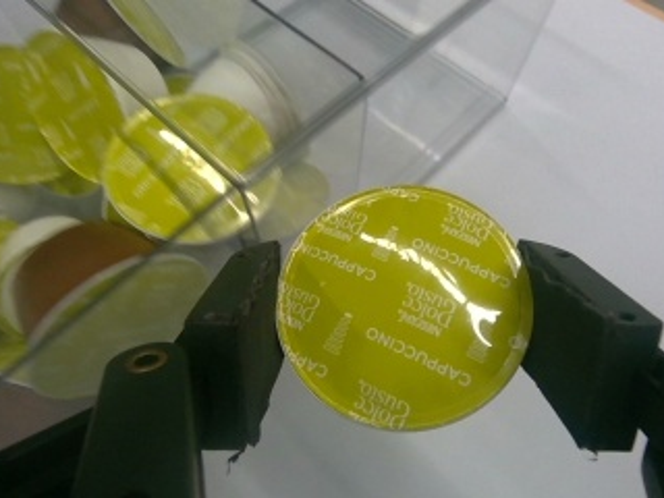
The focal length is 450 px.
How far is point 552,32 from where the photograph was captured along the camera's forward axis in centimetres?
29.9

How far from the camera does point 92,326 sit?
11.9 cm

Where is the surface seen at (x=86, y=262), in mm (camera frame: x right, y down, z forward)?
(-64, 4, 121)

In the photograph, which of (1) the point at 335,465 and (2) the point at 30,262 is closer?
(2) the point at 30,262

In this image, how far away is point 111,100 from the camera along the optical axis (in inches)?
5.98

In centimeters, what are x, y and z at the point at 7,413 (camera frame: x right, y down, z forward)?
(-13.5, 6.9, 19.5)

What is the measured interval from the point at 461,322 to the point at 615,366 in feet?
0.09

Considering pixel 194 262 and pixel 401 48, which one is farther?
pixel 401 48

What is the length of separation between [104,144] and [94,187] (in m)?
0.03

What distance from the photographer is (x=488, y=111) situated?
26.5 cm

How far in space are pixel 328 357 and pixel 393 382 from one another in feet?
0.04

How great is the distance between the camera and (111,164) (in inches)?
5.73

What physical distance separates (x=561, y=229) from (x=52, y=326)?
22.7 cm

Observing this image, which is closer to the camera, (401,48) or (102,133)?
(102,133)

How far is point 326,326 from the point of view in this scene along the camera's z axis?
0.09 m

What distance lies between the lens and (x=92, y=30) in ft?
0.57

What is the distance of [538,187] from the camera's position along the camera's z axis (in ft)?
0.80

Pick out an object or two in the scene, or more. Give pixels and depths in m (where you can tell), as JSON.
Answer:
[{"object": "box", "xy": [407, 71]}, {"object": "coffee capsule", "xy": [403, 306], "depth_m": 0.085}]
